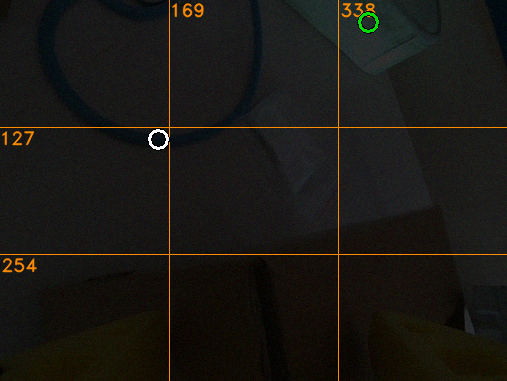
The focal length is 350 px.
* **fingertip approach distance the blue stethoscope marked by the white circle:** 0.170 metres
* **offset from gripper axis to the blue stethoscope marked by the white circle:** left: 0.076 metres; up: 0.004 metres
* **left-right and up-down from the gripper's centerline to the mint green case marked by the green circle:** right: 0.117 metres; up: 0.083 metres
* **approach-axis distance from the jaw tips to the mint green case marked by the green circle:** 0.373 metres
